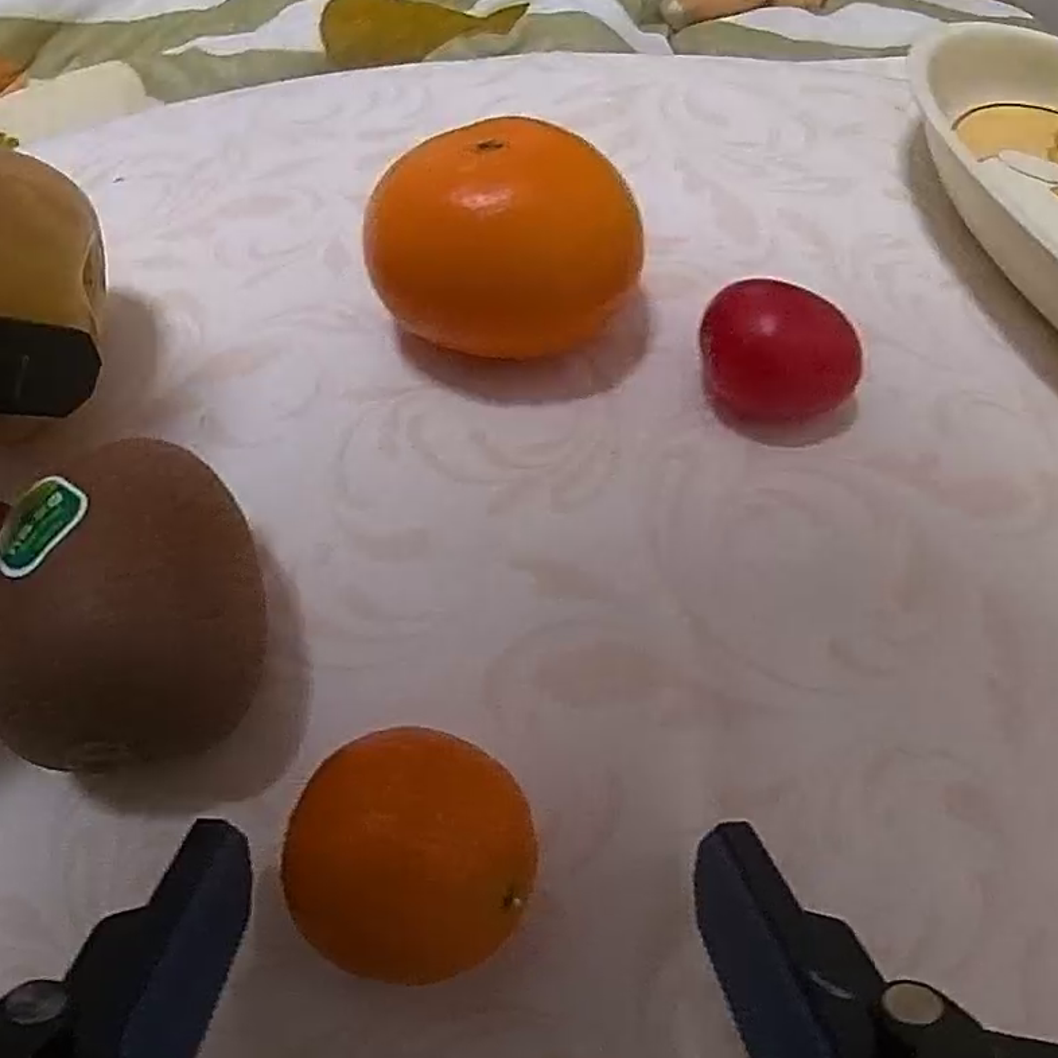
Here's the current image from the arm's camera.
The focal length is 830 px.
Prompt: Of two statements, 'the cream plate at (1022, 228) is left of the centre' and 'the cream plate at (1022, 228) is right of the centre', which is false, the first or the second?
Response: the first

Prompt: Suppose the lens faces north horizontally: is the cream plate at (1022, 228) more to the east or west of the image centre?
Response: east

